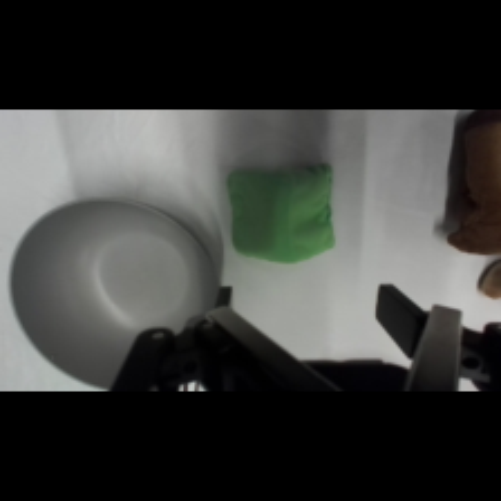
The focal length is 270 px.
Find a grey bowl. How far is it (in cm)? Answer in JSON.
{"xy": [90, 278], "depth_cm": 27.6}
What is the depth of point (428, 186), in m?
0.256
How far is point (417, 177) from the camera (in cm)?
25.4
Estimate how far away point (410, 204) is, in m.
0.261
